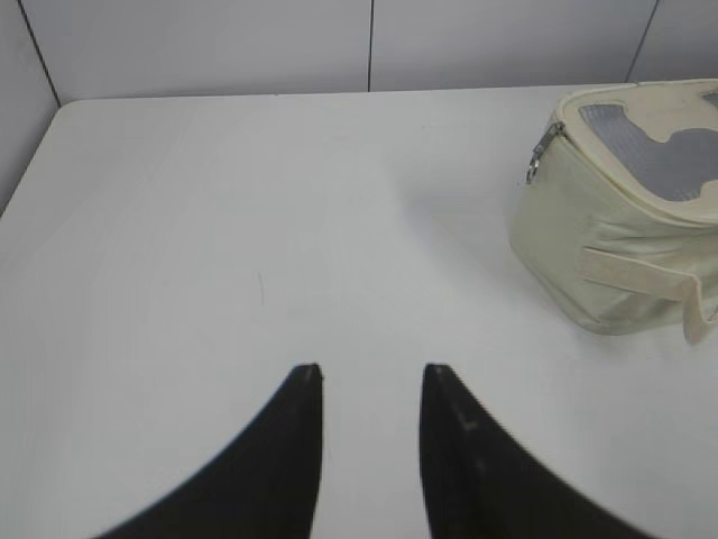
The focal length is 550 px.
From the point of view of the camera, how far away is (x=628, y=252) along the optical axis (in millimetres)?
324

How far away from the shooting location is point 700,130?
13.47 inches

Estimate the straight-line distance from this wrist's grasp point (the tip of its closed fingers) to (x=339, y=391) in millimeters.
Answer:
231

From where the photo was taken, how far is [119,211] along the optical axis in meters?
0.451

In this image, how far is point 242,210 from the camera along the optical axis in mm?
457

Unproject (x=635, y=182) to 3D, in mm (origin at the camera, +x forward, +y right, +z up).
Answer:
(303, 149, 39)

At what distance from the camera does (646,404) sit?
0.348m

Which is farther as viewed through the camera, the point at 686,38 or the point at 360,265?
the point at 686,38

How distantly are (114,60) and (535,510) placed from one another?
596 millimetres

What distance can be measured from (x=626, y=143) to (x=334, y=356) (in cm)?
22.2

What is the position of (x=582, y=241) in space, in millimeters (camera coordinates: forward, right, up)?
(340, 136, 8)

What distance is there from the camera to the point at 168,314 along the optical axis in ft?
1.246

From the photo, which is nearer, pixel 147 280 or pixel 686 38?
pixel 147 280

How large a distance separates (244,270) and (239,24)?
0.902 feet

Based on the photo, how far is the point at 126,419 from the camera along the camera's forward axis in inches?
12.85

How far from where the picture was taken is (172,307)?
38.5 centimetres

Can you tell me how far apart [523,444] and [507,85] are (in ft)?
1.474

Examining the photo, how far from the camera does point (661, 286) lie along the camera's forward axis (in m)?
0.327

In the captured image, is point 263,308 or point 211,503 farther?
point 263,308

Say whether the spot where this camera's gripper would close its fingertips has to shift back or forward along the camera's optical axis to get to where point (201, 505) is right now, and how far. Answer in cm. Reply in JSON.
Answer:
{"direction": "back", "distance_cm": 5.2}

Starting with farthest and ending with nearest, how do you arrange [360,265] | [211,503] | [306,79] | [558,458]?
[306,79] > [360,265] > [558,458] > [211,503]

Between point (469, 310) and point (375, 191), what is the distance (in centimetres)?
14.5

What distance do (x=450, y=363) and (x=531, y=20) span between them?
1.352 ft

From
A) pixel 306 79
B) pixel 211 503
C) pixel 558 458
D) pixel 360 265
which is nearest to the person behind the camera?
pixel 211 503

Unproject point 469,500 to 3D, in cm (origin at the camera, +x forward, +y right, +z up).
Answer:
(7.5, 1.4, -3.3)

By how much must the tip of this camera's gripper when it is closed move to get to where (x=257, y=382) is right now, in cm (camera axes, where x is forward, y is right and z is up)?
(22.6, -6.8, -4.8)

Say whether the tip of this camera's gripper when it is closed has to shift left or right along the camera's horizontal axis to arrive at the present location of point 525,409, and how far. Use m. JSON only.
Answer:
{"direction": "right", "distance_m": 0.098}
